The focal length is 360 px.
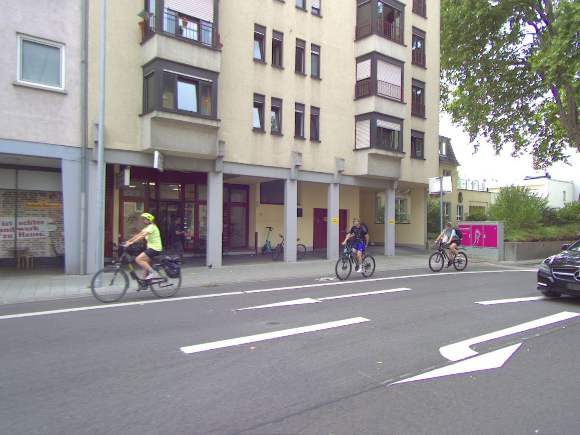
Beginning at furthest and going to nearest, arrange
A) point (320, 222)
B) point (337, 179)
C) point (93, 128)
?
point (320, 222)
point (337, 179)
point (93, 128)

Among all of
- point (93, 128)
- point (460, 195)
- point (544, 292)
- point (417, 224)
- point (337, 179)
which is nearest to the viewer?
point (544, 292)

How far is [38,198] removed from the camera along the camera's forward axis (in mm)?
12493

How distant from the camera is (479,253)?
17895 millimetres

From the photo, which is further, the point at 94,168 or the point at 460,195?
the point at 460,195

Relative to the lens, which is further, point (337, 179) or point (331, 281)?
point (337, 179)

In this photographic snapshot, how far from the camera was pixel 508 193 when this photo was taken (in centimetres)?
1964

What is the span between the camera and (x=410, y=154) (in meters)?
19.2

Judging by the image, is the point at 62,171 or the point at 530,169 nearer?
the point at 62,171

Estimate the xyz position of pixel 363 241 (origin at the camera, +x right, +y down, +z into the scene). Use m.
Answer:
(2.24, 0.72, 11.00)

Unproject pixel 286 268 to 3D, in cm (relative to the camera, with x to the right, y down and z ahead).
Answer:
(-14, 166, 1221)

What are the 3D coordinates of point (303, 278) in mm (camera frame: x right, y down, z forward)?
(388, 1662, 10074)

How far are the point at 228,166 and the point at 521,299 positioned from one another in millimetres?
9818

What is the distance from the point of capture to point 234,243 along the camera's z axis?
57.6 ft

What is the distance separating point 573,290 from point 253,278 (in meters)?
7.58

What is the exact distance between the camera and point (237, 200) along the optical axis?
17673mm

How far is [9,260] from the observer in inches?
463

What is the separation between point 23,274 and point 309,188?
12.6 m

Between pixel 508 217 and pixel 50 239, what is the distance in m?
21.7

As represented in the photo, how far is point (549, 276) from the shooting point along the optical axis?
25.8ft

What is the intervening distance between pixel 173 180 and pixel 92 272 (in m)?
7.34

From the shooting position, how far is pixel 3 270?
1013cm

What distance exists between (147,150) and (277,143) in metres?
5.10
